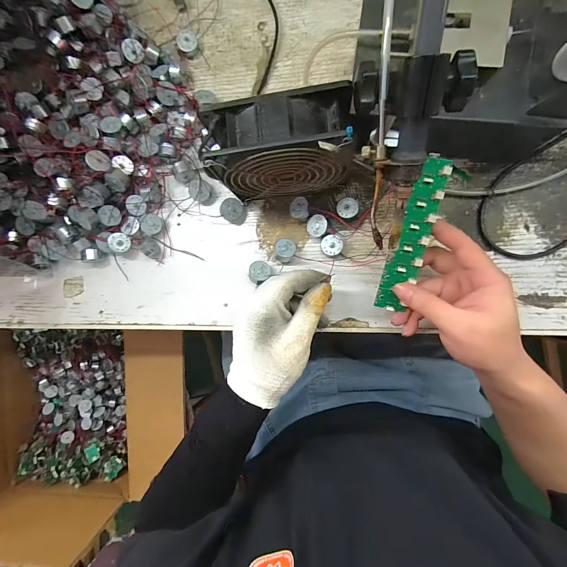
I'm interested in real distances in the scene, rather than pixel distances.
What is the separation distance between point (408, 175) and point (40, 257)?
408mm

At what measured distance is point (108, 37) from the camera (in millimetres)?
333

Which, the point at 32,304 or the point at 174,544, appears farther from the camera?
the point at 32,304

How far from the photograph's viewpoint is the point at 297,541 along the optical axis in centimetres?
23.1

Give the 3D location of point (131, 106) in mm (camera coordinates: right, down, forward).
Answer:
(-176, -206, 330)

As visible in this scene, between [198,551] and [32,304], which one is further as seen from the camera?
[32,304]

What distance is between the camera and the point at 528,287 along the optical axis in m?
0.295

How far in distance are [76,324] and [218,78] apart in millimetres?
351

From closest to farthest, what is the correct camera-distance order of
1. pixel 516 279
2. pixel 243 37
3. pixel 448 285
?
pixel 448 285 → pixel 516 279 → pixel 243 37

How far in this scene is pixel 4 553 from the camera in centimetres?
53.5

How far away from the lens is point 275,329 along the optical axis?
0.810ft

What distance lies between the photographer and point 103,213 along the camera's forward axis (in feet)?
1.055

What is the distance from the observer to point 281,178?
269mm

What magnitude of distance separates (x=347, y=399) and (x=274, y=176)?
0.334m

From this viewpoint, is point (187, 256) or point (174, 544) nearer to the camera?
point (174, 544)

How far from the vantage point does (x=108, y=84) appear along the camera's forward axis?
323mm

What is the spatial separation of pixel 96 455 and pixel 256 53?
756mm

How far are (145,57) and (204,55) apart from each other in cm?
6.8

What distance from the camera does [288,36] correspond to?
1.083 ft

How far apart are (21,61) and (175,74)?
0.665 feet

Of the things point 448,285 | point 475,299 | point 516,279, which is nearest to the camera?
point 475,299

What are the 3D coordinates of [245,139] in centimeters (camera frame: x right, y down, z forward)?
(-3.0, -11.3, 22.2)

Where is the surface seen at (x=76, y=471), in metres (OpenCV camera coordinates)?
(-0.417, 0.378, 0.570)
